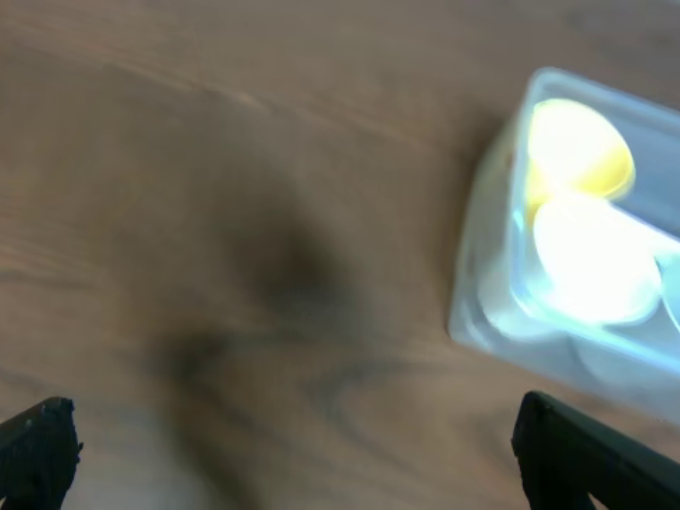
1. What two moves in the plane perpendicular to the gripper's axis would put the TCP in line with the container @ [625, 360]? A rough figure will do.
The gripper should go 189 millimeters to the right and 92 millimeters down.
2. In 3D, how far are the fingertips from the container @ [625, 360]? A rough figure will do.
Close to 248 millimeters.
